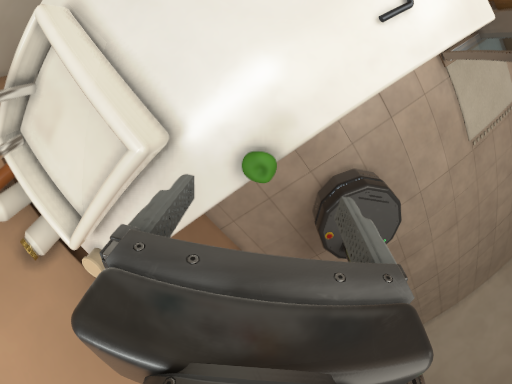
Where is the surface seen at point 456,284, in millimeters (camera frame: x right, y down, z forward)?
(2461, 1136, 1746)

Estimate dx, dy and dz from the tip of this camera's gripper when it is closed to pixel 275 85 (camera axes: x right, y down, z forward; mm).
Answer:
(20, -159, 132)

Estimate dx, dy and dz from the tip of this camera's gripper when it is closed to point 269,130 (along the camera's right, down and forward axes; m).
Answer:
(0.012, -0.098, 0.164)

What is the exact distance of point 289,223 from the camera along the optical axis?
145.3 centimetres

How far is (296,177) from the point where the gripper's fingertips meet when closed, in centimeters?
116.3

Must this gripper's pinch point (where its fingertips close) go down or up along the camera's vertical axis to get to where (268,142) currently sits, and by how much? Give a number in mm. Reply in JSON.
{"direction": "up", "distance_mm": 81}

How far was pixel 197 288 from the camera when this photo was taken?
0.198ft

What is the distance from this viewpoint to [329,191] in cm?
117.3

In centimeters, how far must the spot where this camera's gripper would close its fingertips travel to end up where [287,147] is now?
19.4

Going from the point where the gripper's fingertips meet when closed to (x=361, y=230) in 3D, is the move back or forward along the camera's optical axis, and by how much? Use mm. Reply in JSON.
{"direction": "back", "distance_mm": 44}

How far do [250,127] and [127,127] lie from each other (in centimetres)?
18.0

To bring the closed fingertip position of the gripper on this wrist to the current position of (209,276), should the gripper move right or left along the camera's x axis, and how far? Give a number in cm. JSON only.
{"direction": "left", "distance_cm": 2.3}

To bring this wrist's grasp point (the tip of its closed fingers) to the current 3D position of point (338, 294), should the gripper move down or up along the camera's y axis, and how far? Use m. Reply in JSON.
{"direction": "down", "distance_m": 0.029}

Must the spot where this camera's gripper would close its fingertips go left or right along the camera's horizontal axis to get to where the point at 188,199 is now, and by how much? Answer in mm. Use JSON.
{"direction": "left", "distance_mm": 56}

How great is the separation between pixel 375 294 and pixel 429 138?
5.068 ft

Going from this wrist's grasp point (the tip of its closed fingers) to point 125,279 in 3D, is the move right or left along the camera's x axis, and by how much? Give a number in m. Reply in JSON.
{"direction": "left", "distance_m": 0.047}

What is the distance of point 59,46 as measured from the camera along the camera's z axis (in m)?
0.188

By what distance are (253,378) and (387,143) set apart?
1408 mm

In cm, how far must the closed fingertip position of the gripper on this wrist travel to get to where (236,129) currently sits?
19.8

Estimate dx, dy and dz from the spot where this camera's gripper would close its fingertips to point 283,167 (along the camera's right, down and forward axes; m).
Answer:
(0.152, -0.147, 1.113)
